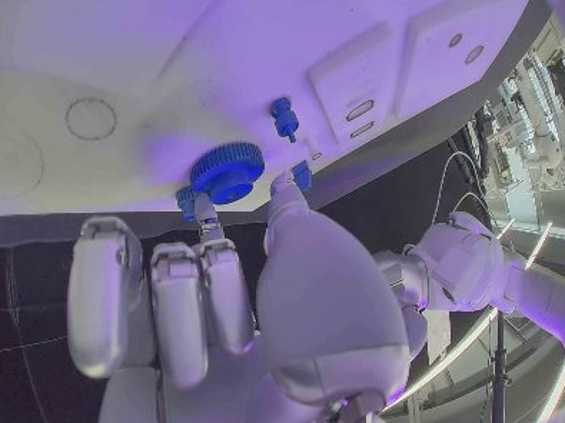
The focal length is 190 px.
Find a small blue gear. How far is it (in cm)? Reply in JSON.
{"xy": [226, 173], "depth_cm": 13.1}
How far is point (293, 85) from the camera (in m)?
0.097
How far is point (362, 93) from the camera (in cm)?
11.0
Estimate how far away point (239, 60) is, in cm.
7.2
